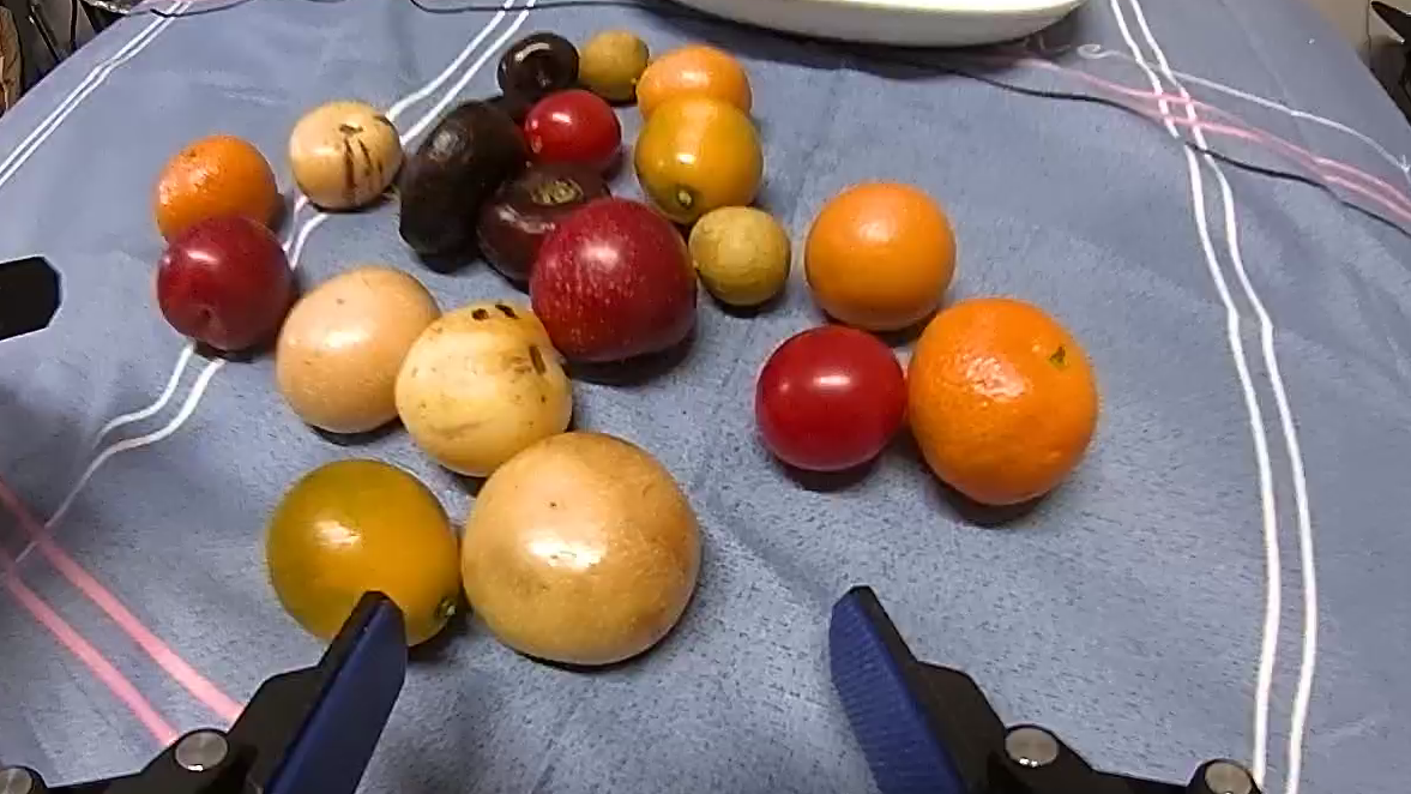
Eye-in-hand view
(1) Dragging the mouse pointer from the golden-brown round fruit at x=579, y=539 to the large orange mandarin at x=999, y=382 in this image, which way would it move, left or right?
Solution: right
(2) Suppose this picture is shown in a mirrored, selfie-style preview. Does the golden-brown round fruit at x=579, y=539 appear on the right or left side of the large orange mandarin at x=999, y=382?
Solution: right
(3) If the robot collected items in top-down order as shown in the photo, which of the large orange mandarin at x=999, y=382 or the golden-brown round fruit at x=579, y=539 would be collected later?
Solution: the golden-brown round fruit
